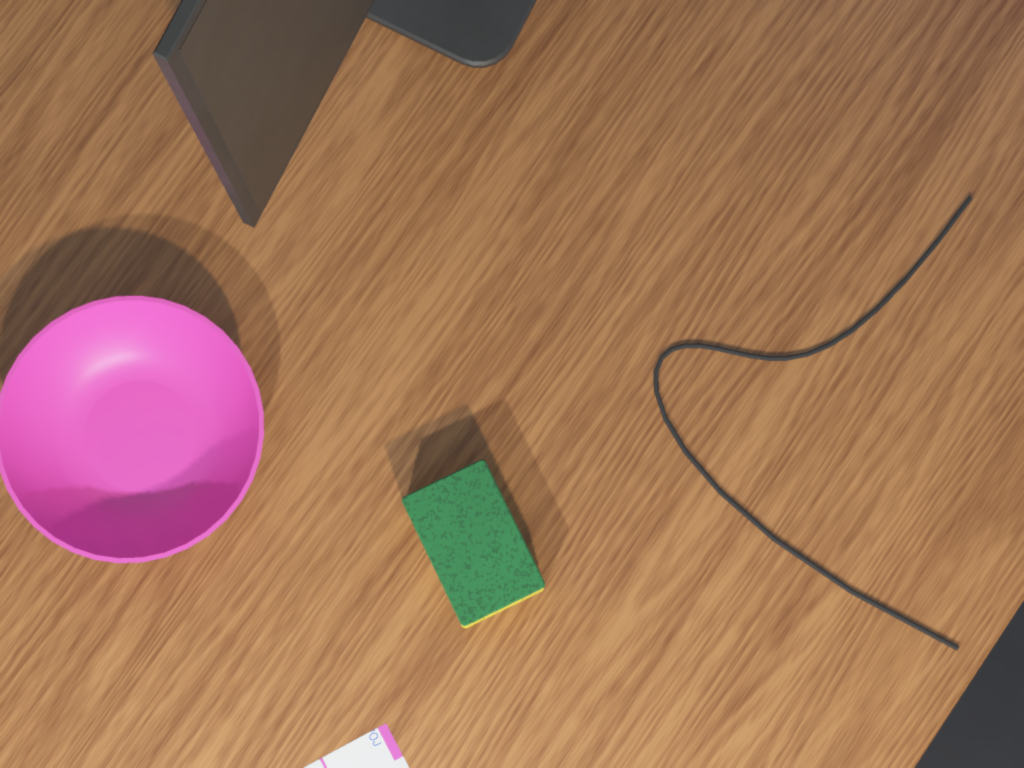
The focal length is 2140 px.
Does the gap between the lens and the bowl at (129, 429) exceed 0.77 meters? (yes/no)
Yes
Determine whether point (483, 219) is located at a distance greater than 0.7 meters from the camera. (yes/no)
Yes
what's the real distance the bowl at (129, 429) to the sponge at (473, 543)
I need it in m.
0.24 meters
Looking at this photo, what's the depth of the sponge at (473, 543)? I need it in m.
1.37 meters
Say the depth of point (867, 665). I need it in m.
1.40 meters
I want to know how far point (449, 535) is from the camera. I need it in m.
1.37 meters
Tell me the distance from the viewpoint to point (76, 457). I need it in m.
1.41 meters
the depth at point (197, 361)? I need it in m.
1.41 meters
